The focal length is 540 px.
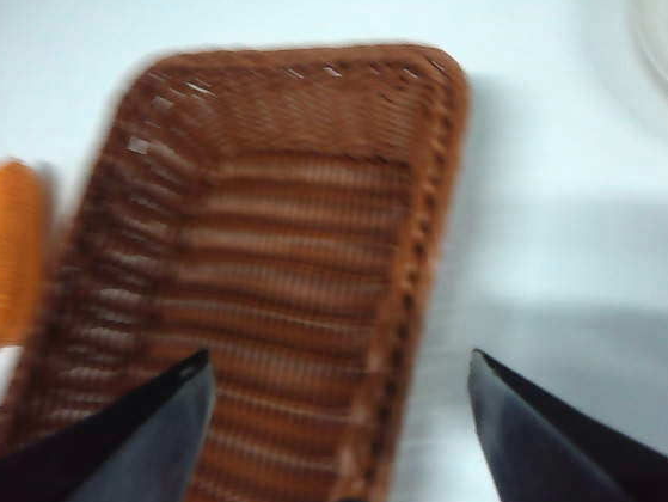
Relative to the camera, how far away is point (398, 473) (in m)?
0.248

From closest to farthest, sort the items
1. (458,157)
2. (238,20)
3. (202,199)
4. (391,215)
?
(458,157) → (391,215) → (202,199) → (238,20)

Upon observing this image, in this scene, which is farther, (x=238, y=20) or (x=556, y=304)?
(x=238, y=20)

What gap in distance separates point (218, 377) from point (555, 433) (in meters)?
0.228

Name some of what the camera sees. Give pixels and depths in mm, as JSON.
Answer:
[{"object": "basket", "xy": [286, 250], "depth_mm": 303}]

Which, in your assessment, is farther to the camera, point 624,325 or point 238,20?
point 238,20

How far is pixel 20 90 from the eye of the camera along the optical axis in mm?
438

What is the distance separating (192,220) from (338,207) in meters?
0.091

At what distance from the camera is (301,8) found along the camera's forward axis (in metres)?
0.361

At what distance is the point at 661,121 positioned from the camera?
0.254 meters

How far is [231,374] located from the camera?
0.290 metres

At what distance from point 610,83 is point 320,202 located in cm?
15.9

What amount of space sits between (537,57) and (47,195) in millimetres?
328

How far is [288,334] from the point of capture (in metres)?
0.287

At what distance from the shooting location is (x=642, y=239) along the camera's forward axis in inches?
9.48

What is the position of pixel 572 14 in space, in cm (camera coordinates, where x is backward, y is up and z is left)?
(-28.8, 12.6, -12.7)

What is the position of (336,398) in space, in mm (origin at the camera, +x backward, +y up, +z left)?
(-268, -74, -1)

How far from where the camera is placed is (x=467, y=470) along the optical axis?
0.238 m
